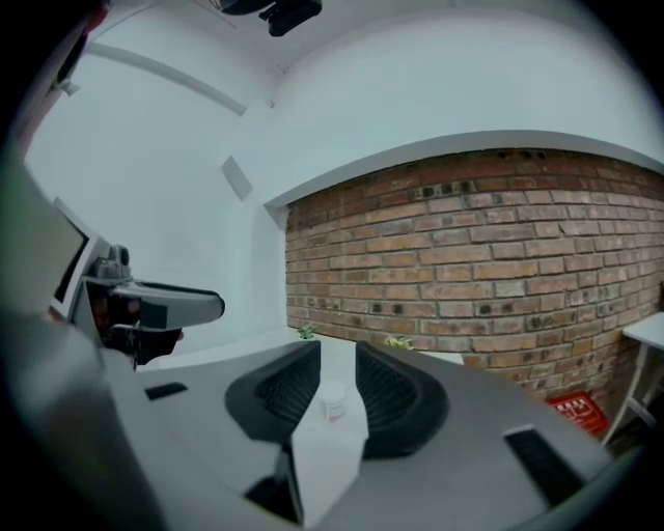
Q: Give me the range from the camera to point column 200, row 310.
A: 106 millimeters
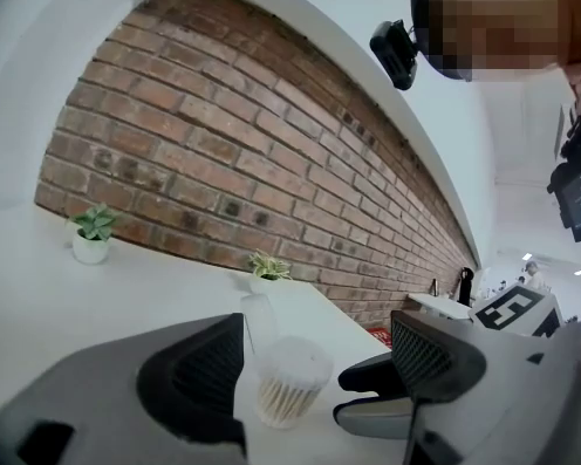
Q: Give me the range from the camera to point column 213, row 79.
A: 327 millimeters
